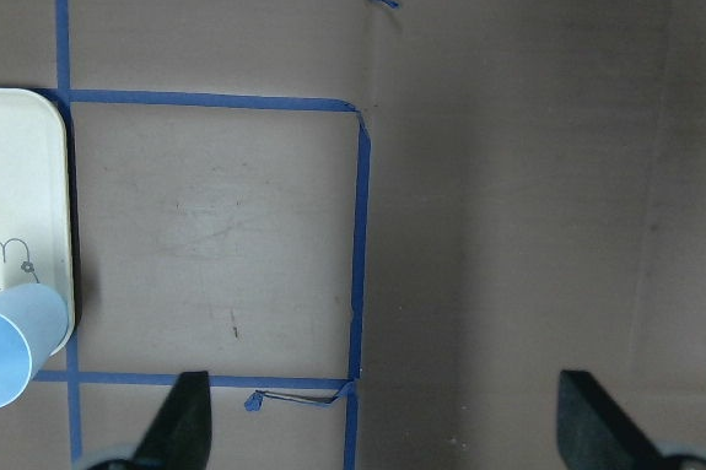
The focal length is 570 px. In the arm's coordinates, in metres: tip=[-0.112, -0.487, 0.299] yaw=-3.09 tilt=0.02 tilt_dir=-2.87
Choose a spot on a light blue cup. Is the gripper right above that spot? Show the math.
Light blue cup: pixel (0, 354)
Spot straight below the gripper: (356, 207)
Offset right in the image ≈ -0.285 m
Offset up in the image ≈ -0.107 m
Image right, in the arm's axes = (cos(yaw), sin(yaw)) = (cos(-3.09), sin(-3.09)) = (-0.999, -0.052)
Image up, in the arm's axes = (-sin(yaw), cos(yaw)) = (0.052, -0.999)
Move = offset right · image right + offset up · image up = -0.285 · (-0.999, -0.052) + (-0.107) · (0.052, -0.999) = (0.279, 0.122) m
New position = tip + move = (-0.112, -0.487) + (0.279, 0.122) = (0.167, -0.365) m
Length of the move = √(0.279² + 0.122²) = 0.305 m
Lined up (within 0.02 m)? 0.305 ≥ 0.02, so no
